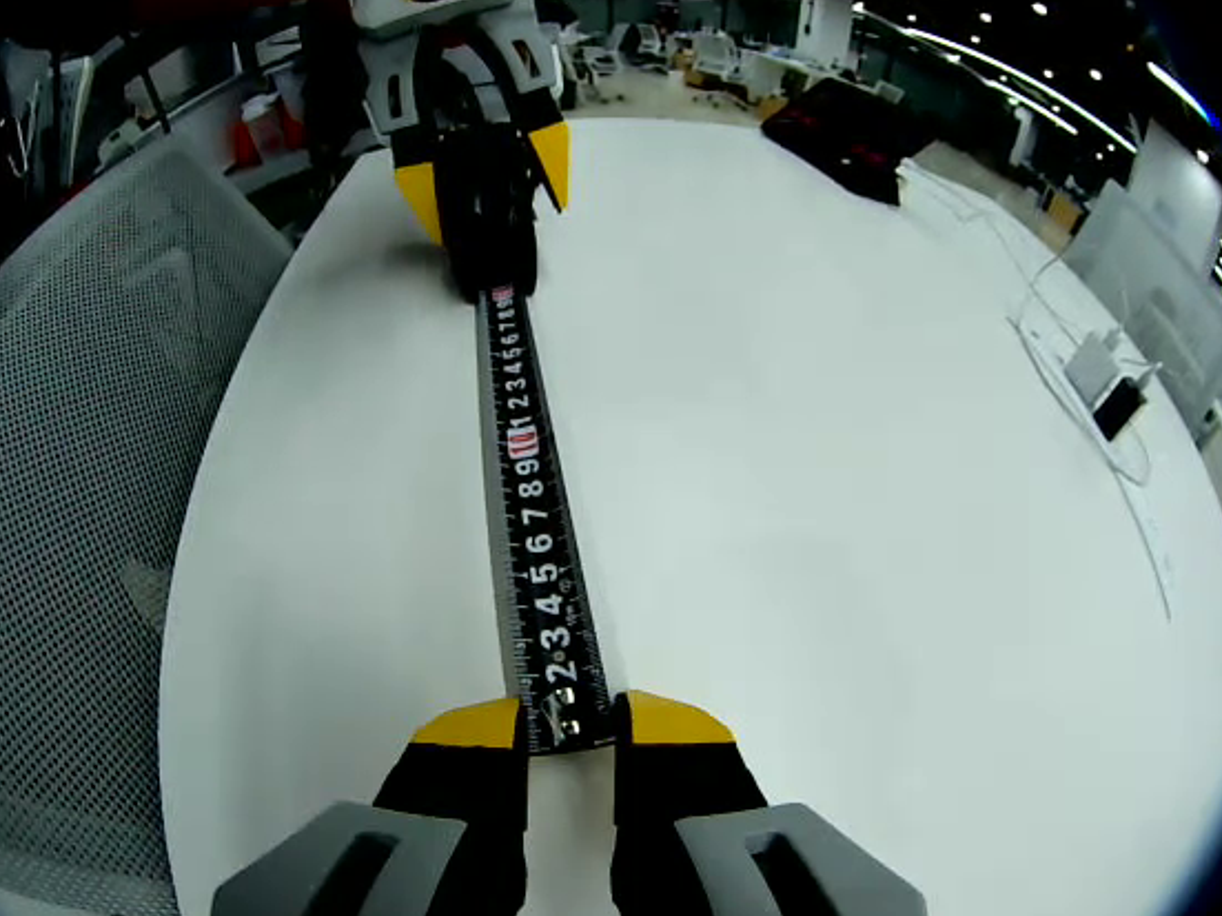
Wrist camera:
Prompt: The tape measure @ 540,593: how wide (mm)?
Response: Just about 27 mm.

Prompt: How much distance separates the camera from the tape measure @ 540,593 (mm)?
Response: Looks like 136 mm.

